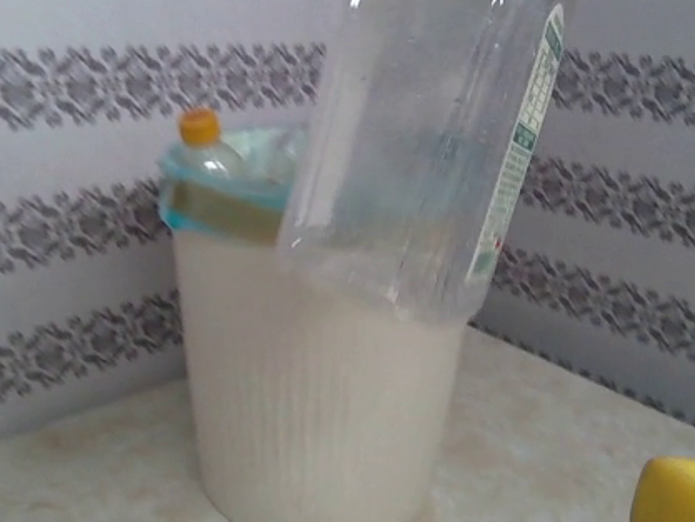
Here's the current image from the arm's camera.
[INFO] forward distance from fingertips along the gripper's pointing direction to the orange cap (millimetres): 414
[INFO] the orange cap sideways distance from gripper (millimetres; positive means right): -80
